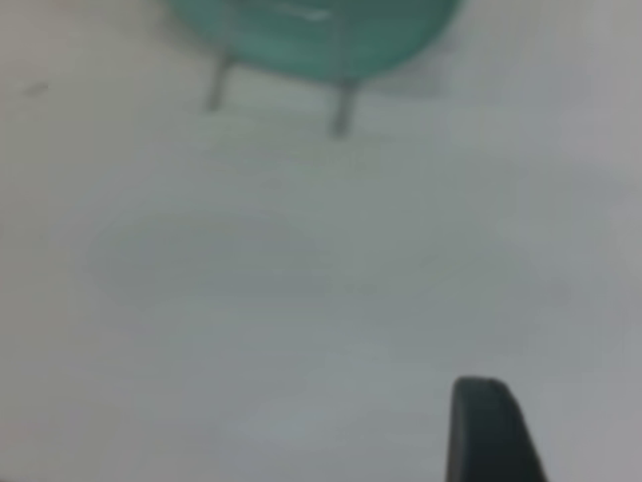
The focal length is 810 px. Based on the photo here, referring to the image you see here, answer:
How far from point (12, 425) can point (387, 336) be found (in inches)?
8.10

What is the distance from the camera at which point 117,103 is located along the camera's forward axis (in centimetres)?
52.3

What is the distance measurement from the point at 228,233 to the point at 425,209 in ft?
0.402

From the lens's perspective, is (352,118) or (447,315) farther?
(352,118)

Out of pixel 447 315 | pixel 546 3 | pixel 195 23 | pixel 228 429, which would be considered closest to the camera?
pixel 228 429

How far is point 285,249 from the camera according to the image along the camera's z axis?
1.581ft

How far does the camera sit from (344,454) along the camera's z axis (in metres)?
0.429

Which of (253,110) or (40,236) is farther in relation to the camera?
(253,110)

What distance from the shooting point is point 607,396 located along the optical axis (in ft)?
1.487

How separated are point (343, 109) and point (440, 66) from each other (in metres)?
0.078

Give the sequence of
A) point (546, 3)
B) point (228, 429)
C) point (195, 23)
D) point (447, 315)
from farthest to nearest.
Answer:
1. point (546, 3)
2. point (195, 23)
3. point (447, 315)
4. point (228, 429)

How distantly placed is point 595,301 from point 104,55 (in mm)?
348

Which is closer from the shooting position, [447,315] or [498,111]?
[447,315]

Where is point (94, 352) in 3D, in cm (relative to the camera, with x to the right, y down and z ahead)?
(-12.4, 6.1, 44.5)

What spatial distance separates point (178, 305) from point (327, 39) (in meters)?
0.200

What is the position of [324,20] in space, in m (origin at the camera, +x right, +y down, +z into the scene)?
(0.002, -0.141, 0.522)

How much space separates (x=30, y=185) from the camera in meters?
0.490

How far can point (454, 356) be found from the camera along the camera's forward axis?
18.04 inches

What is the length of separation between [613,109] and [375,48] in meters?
0.166

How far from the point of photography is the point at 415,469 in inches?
16.84

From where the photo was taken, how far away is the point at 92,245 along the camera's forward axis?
0.474 m

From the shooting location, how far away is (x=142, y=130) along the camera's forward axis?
515 millimetres

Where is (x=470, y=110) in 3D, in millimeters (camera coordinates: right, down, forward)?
(98, -86, 541)
